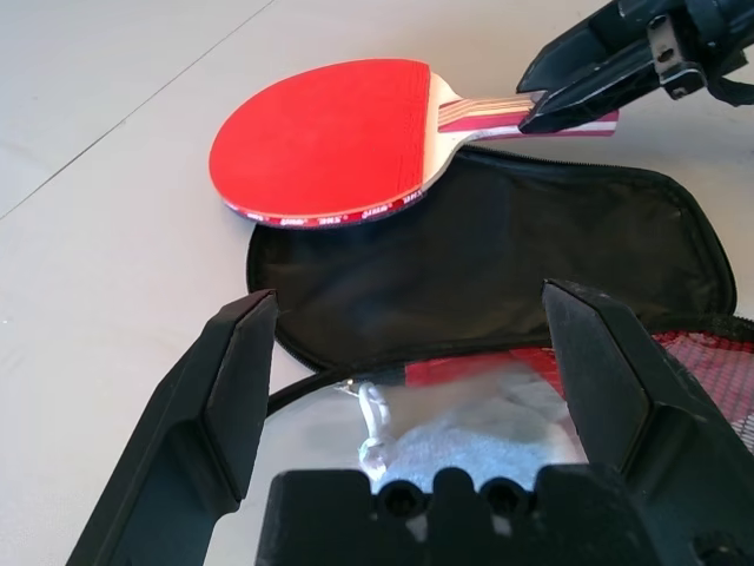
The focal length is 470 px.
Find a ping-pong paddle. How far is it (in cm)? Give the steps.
Position in the image: (344, 142)
Opposite edges: (212, 176), (528, 97)
Apparent size = √((528 - 212)² + (176 - 97)²) = 326 px
Actual size ≈ 21.4 cm
Distance from the camera = focal length × actual size / apparent size = 470 × 21.4 / 326 = 30.9 cm
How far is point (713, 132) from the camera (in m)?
0.323
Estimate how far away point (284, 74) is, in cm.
42.4
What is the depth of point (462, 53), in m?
0.411
